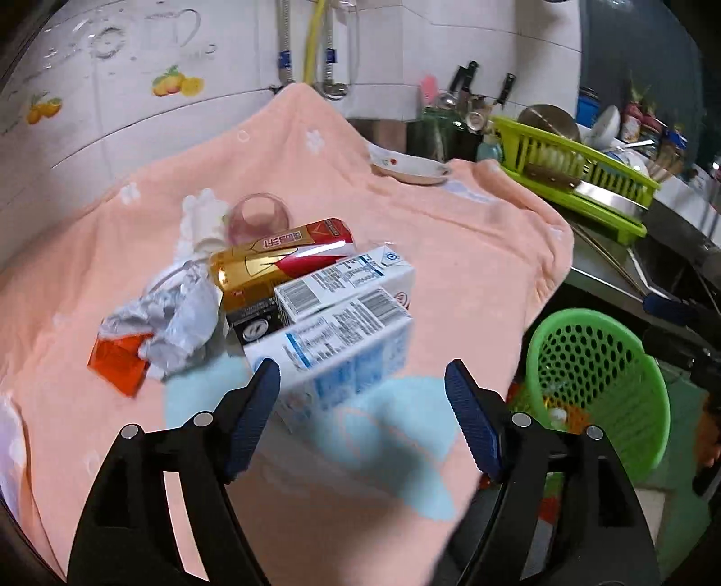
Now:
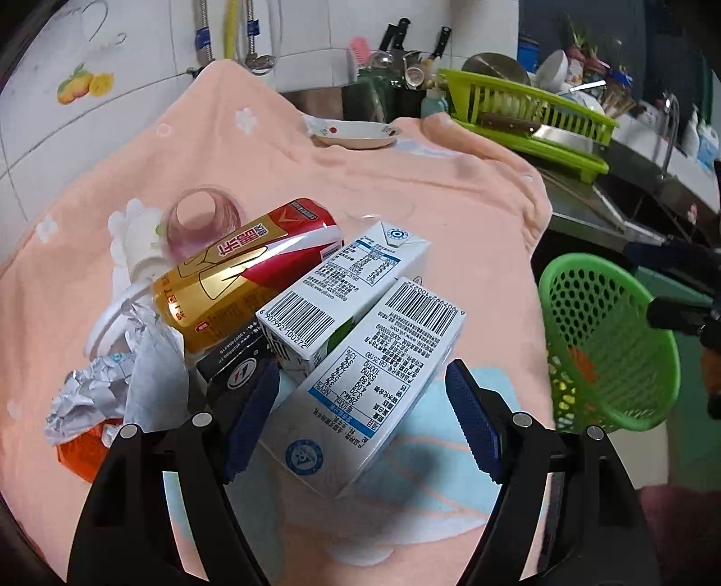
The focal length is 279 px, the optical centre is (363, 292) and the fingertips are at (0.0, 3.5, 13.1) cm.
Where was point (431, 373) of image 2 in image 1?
[366, 345]
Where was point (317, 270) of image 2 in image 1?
[323, 270]
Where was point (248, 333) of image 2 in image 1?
[266, 303]
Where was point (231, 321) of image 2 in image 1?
[259, 294]
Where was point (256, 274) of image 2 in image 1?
[285, 266]
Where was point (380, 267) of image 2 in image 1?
[366, 277]
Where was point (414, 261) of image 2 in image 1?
[393, 278]
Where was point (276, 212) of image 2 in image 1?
[312, 225]
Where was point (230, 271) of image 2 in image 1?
[267, 259]
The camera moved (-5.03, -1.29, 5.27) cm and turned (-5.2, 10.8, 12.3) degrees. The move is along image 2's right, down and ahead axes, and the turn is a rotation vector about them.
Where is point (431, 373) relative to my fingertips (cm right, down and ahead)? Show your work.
Same point in image 1: (366, 345)
Lens distortion: small
Without the rotation = (366, 345) rotated by (5.2, -10.8, -12.3) degrees = (322, 324)
Shift in x = 322 - 431 = -109 px
Pixels from centre = 322 - 363 = -41 px
Depth = (focal length * move right - pixels from centre * move ahead) / shift = (279 * (-5.03) - (-41) * 5.27) / (-109) = (-1403.37 - (-216.07)) / (-109) = -1187.3 / (-109) = 10.9 cm
Right of the camera ~ 2.8 cm
Down from the camera ~ 3.3 cm
Offset = (right, down, depth) - fingertips = (2.8, 3.3, 10.9) - (0.0, 3.5, 13.1) = (2.8, -0.2, -2.2) cm
If I closed now, would that point be between the fingertips? maybe
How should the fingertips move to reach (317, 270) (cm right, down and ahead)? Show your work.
Same point in image 1: (323, 270)
Lens distortion: small
Without the rotation = (323, 270) rotated by (5.2, -10.8, -12.3) degrees = (260, 258)
Shift in x = 260 - 317 = -57 px
Pixels from centre = 260 - 363 = -103 px
Depth = (focal length * move right - pixels from centre * move ahead) / shift = (279 * (-5.03) - (-103) * 5.27) / (-57) = (-1403.37 - (-542.81)) / (-57) = -860.56 / (-57) = 15.1 cm
Right of the camera = (x - centre x) * depth / focal length = (317 - 363) * 15.1 / 279 = -2.5 cm
Down from the camera = (y - centre y) * depth / focal length = (270 - 292) * 15.1 / 279 = -1.2 cm
Offset = (right, down, depth) - fingertips = (-2.5, -1.2, 15.1) - (0.0, 3.5, 13.1) = (-2.5, -4.7, 2.0) cm
If I closed now, would that point be between the fingertips? no
